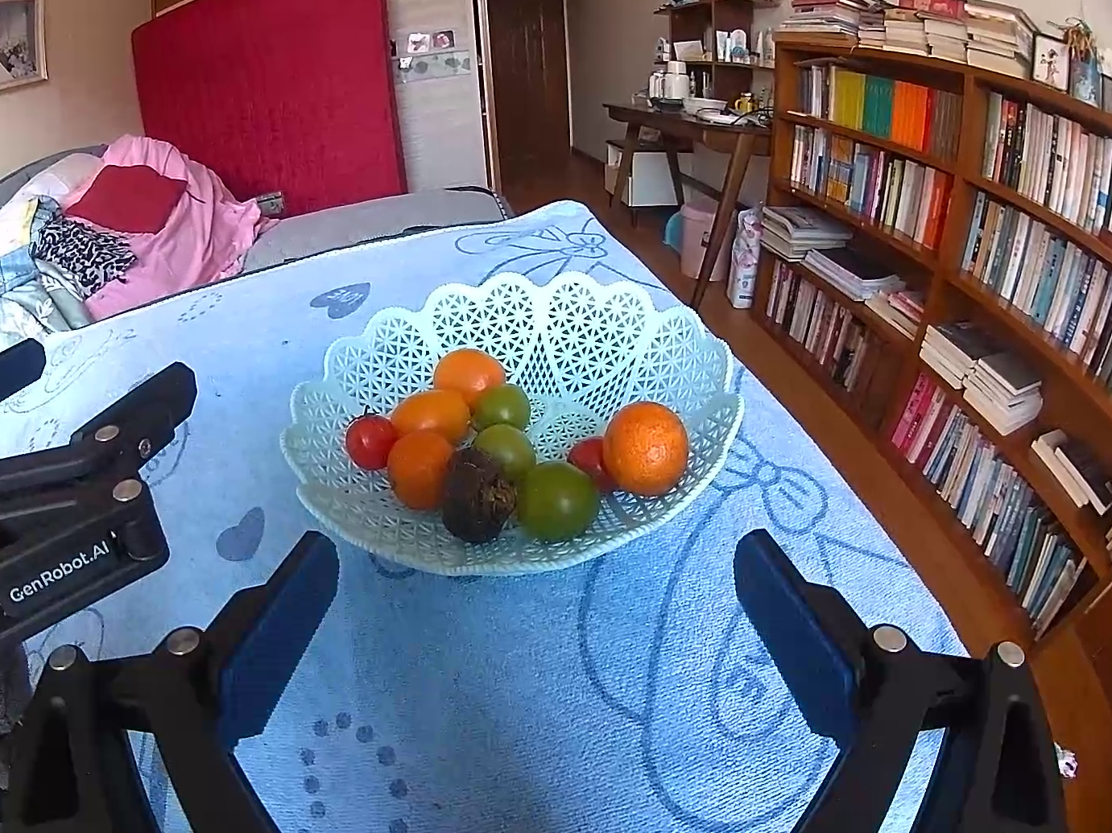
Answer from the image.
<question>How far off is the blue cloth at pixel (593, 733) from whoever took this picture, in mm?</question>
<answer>146 mm</answer>
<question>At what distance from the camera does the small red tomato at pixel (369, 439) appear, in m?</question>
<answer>0.233 m</answer>
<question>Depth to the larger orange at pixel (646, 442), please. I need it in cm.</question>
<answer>19.1 cm</answer>
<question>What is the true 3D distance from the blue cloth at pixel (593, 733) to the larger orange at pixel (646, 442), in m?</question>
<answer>0.114 m</answer>
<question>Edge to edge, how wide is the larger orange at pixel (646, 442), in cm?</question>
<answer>3.5 cm</answer>
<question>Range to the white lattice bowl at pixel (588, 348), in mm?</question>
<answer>302 mm</answer>
